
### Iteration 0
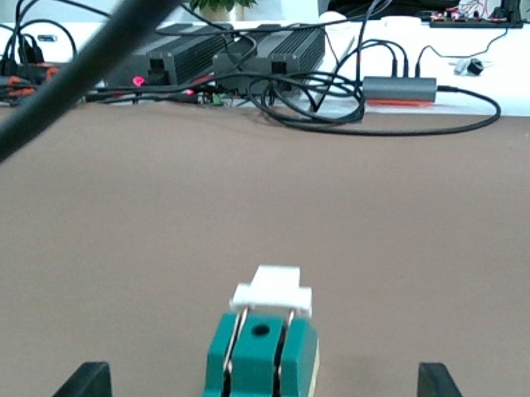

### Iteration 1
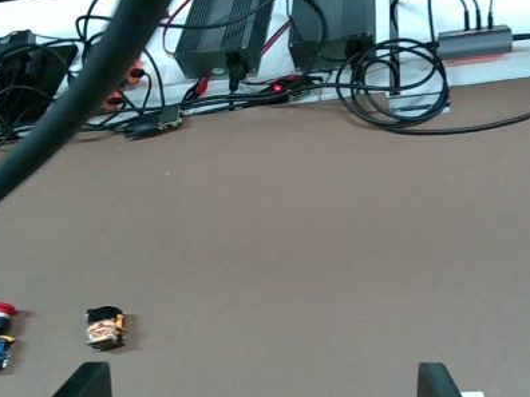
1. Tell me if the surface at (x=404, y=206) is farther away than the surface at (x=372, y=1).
No.
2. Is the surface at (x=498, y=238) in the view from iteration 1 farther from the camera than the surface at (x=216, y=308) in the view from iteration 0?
Yes.
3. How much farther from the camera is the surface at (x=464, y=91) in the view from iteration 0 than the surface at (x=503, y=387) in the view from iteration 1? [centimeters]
17.6
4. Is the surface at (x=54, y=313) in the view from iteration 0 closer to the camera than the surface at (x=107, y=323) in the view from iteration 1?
Yes.
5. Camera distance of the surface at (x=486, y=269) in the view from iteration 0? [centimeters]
33.4
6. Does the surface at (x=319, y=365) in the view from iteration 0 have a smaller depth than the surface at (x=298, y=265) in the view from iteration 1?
Yes.
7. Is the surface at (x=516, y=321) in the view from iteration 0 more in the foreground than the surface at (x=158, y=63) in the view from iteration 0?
Yes.
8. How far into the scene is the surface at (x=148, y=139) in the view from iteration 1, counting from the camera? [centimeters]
78.3
